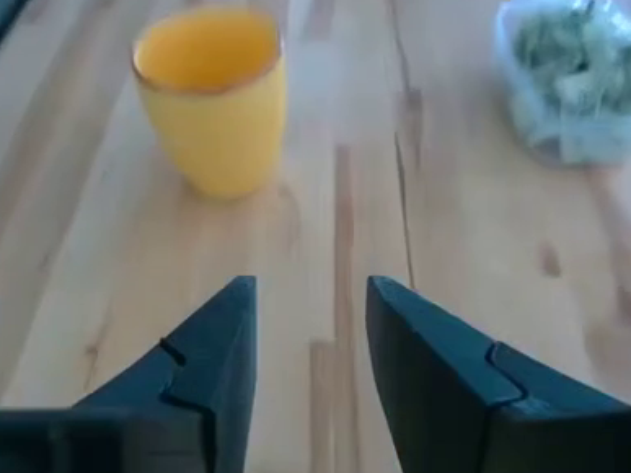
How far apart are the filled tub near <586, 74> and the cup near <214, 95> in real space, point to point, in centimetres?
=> 23.8cm
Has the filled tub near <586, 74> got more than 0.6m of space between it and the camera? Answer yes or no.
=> no
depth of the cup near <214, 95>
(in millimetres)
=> 276mm
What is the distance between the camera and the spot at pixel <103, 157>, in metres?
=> 0.383m
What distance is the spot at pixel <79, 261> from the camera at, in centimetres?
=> 32.7cm
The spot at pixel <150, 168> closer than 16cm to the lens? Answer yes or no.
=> no
